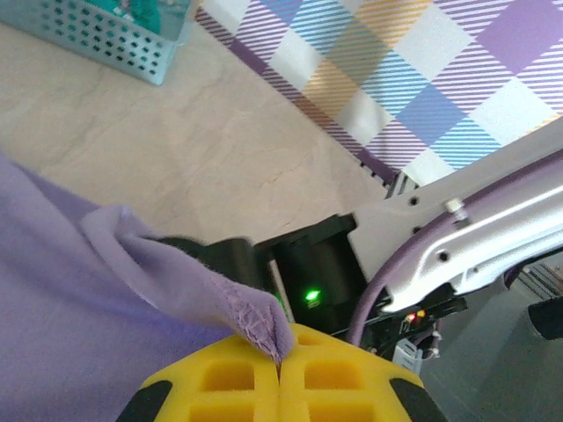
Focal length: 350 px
> From where this photo was taken, how far away is the point at [33, 295] in inches? Reply in plain English.
The distance from the camera to the point at [33, 295] is 9.5 inches.
> Report the depth value at the point at [543, 177]. Measure in inches. Reply in plain English.
Relative to the camera, the point at [543, 177] sits at a depth of 6.5 inches.
> For this image, determine the depth of the point at [487, 315]. Measure in inches. Reply in plain English.
The point at [487, 315] has a depth from the camera of 23.7 inches.
> Please report the distance between the lens and the point at [531, 312]. Measure in inches. Reply in plain English.
The distance from the camera to the point at [531, 312] comes out to 26.0 inches.
> Which is at less depth: the point at [464, 188] or the point at [333, 86]? Reply in plain English.
The point at [464, 188] and the point at [333, 86] differ in depth, and the closer of them is the point at [464, 188].
> Give the depth of the point at [434, 157] relative to the camera. Measure in inches. Reply in plain English.
From the viewpoint of this photo, the point at [434, 157] is 26.2 inches away.
> Please compute the straight-line distance between the point at [33, 295] and the point at [464, 188]. Measure in inches. Reply in plain English.
The straight-line distance between the point at [33, 295] and the point at [464, 188] is 11.3 inches.
